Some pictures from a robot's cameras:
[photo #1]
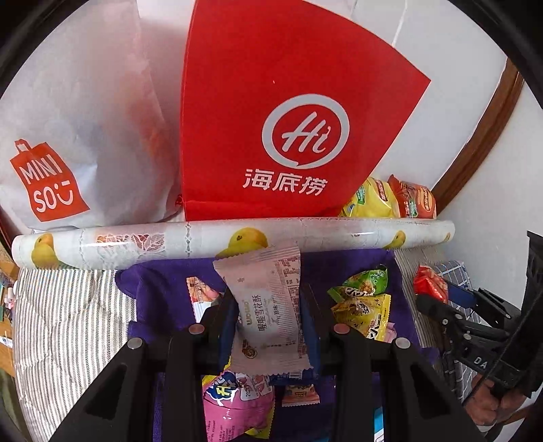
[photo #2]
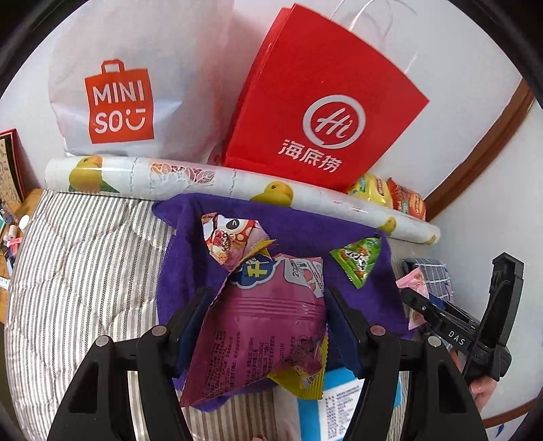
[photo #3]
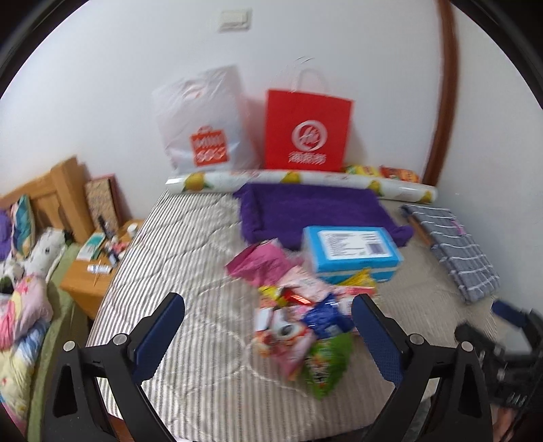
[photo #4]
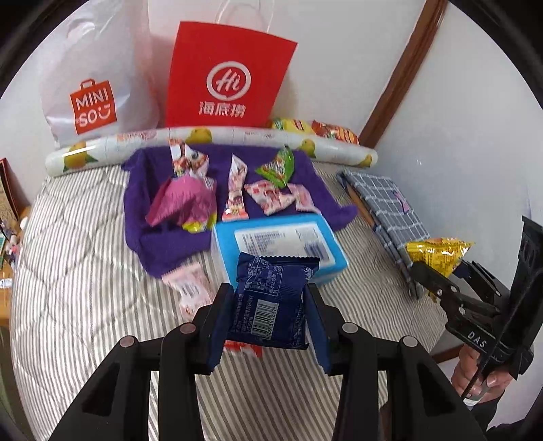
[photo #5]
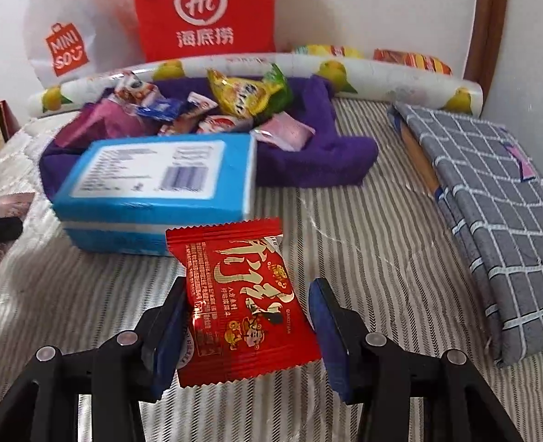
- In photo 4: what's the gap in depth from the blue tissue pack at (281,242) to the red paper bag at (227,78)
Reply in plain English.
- Taking the blue tissue pack at (281,242) as the reference, the red paper bag at (227,78) is farther away by 6.4cm.
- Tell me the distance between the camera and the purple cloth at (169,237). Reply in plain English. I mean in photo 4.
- The distance from the camera to the purple cloth at (169,237) is 22.0cm.
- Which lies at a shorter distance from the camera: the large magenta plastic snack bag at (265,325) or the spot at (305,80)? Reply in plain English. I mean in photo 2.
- Between the large magenta plastic snack bag at (265,325) and the spot at (305,80), the lens is nearest to the large magenta plastic snack bag at (265,325).
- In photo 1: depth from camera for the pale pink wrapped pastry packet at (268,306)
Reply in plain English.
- Measured from the camera, the pale pink wrapped pastry packet at (268,306) is 10.4cm away.
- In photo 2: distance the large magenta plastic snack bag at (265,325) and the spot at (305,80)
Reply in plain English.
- In the real scene, the large magenta plastic snack bag at (265,325) and the spot at (305,80) are separated by 23.1cm, point to point.
